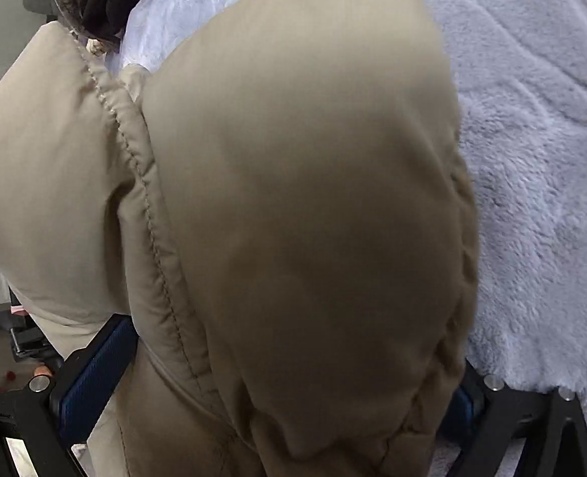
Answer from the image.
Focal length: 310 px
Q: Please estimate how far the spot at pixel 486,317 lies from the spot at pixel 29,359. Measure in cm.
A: Somewhere around 41.2 cm.
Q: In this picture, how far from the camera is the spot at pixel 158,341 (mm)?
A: The depth is 89 mm.
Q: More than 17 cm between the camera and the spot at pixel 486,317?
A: No
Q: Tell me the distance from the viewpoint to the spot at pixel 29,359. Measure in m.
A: About 0.239 m from the camera.
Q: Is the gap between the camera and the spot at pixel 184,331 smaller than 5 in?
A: Yes
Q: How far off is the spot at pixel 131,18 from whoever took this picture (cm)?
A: Around 29.4 cm.
